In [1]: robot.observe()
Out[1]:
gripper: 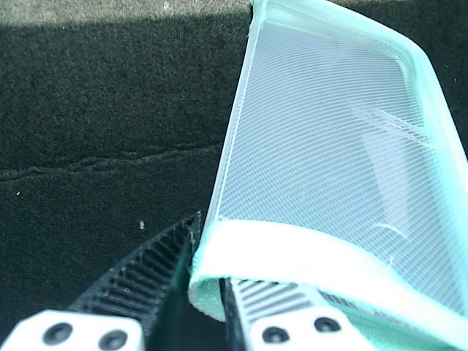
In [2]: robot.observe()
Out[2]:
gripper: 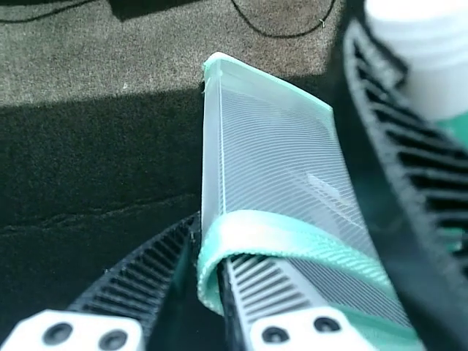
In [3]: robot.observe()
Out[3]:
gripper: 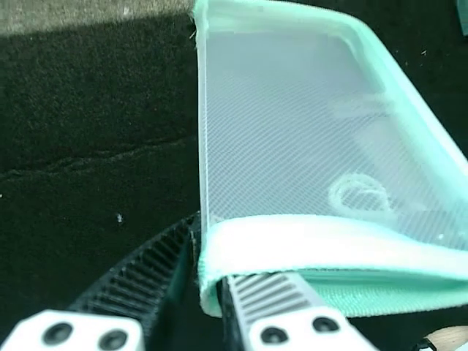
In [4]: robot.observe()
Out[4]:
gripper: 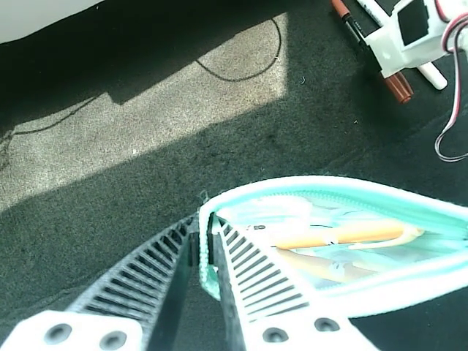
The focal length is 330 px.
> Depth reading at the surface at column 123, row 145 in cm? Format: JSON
{"value_cm": 28.9}
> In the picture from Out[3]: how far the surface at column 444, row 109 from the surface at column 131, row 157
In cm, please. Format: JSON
{"value_cm": 24.6}
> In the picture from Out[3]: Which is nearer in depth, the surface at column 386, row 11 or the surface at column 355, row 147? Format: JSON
{"value": "surface at column 355, row 147"}
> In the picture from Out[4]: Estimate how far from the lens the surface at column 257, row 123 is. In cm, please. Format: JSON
{"value_cm": 28.4}
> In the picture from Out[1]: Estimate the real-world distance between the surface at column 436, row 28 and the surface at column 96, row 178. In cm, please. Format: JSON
{"value_cm": 25.4}
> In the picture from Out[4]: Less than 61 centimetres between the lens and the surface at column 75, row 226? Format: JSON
{"value": true}
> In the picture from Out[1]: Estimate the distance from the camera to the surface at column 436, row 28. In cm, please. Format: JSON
{"value_cm": 22.0}
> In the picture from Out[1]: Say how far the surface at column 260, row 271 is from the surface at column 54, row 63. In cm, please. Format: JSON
{"value_cm": 20.3}
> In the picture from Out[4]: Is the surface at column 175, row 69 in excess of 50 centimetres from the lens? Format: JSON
{"value": false}
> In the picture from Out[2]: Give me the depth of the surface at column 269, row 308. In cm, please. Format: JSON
{"value_cm": 8.3}
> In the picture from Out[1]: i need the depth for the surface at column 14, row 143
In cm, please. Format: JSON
{"value_cm": 23.2}
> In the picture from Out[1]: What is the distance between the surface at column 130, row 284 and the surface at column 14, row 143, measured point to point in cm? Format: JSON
{"value_cm": 19.3}
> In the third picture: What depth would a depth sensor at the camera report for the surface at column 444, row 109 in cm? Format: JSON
{"value_cm": 25.9}
